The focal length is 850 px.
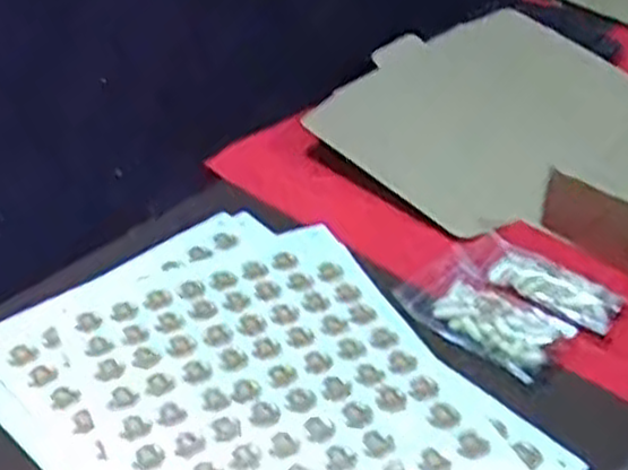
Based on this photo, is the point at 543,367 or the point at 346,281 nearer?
the point at 543,367

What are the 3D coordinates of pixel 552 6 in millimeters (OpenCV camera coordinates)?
(395, -380, 1419)

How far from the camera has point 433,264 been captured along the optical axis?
0.899 m

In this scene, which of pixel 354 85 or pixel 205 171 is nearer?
pixel 205 171

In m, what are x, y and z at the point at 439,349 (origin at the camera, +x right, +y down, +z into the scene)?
(0.123, 0.113, 0.836)

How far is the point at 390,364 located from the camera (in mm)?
819

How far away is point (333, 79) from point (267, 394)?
488mm

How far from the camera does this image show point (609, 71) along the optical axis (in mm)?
1203

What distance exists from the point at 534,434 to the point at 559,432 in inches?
0.96

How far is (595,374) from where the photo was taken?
0.816 metres

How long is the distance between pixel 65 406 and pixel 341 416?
25.1cm

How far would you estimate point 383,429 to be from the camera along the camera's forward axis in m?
0.763

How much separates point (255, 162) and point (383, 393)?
0.369 m

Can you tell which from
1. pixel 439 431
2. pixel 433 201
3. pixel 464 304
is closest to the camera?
pixel 439 431

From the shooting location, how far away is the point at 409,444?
74.9 centimetres

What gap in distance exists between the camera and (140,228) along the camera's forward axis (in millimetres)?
987

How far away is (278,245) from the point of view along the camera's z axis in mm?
949

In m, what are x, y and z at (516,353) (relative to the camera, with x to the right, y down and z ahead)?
(0.194, 0.113, 0.818)

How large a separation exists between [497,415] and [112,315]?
1.280 ft

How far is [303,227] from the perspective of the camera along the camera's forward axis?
985mm

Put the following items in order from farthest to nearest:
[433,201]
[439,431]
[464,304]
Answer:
[433,201] > [464,304] > [439,431]

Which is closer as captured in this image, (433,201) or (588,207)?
(588,207)

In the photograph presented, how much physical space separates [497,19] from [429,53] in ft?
0.358
